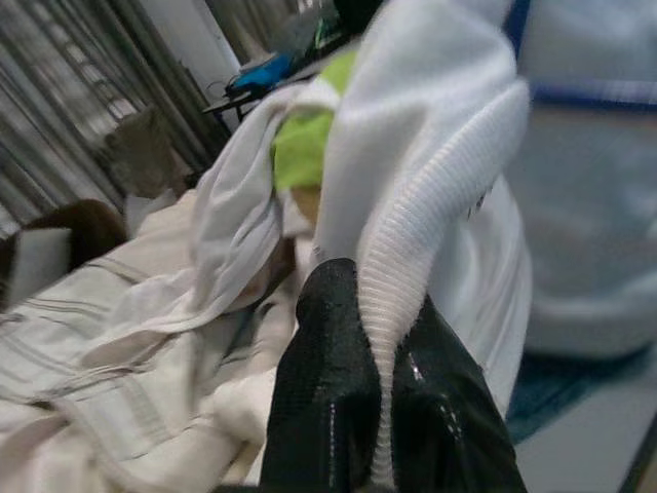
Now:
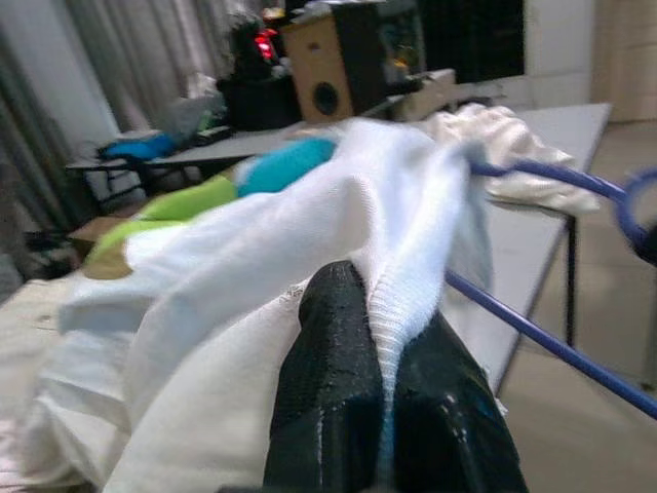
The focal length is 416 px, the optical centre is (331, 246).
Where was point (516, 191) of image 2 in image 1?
out of view
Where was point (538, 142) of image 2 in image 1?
out of view
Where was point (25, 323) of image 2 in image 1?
[184, 218]
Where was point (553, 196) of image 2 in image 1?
out of view
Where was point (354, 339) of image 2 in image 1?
on the gripper
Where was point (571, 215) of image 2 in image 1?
out of view
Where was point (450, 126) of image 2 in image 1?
out of view
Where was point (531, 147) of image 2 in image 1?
out of view
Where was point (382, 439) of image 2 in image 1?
on the gripper
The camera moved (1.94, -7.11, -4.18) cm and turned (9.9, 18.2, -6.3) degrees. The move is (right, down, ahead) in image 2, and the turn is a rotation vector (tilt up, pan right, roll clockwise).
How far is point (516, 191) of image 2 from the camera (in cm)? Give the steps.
Match in image 1: out of view, so can't triangulate
Depth by eye ≈ 57.2 cm
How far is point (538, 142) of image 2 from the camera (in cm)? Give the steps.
Match in image 1: out of view, so can't triangulate
Depth by eye ≈ 69.3 cm
